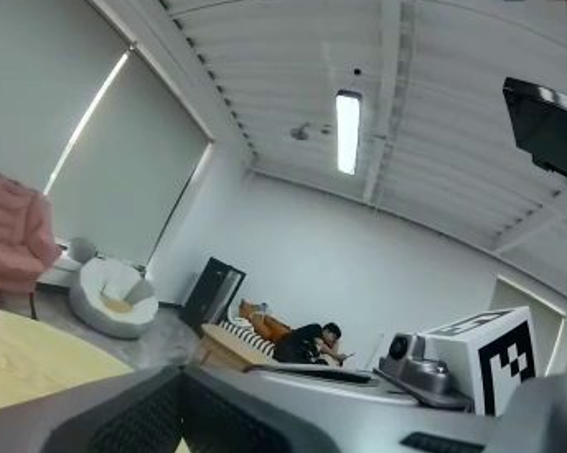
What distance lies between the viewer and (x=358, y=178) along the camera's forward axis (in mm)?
3432

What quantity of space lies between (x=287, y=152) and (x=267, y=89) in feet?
3.750

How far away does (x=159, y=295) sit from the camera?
9.385ft

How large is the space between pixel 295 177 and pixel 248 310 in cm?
199.6

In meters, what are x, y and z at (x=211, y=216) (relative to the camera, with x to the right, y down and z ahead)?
(-0.977, -0.147, 3.387)

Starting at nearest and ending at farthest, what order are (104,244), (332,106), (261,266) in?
(104,244) → (332,106) → (261,266)

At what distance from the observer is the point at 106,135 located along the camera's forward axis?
5.887ft

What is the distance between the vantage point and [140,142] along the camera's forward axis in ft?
7.176

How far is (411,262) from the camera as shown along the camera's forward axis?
3330 millimetres

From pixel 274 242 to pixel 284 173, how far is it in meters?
1.046

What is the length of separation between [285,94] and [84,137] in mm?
1993

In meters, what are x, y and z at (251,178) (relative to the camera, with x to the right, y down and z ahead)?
(-0.479, -0.755, 3.939)

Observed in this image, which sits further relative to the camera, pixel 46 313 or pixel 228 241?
pixel 228 241

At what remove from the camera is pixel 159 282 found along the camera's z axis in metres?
2.789

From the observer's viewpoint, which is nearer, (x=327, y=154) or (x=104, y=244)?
(x=104, y=244)

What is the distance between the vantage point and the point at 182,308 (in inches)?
122.79

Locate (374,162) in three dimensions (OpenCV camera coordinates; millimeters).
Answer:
(1011, -687, 2844)

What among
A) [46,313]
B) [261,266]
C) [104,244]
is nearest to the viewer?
[46,313]

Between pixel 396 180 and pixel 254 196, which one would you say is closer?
pixel 396 180

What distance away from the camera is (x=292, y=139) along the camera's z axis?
126.74 inches

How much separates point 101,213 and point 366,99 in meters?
2.671

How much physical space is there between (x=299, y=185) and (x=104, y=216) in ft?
8.883

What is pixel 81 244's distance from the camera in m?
1.750
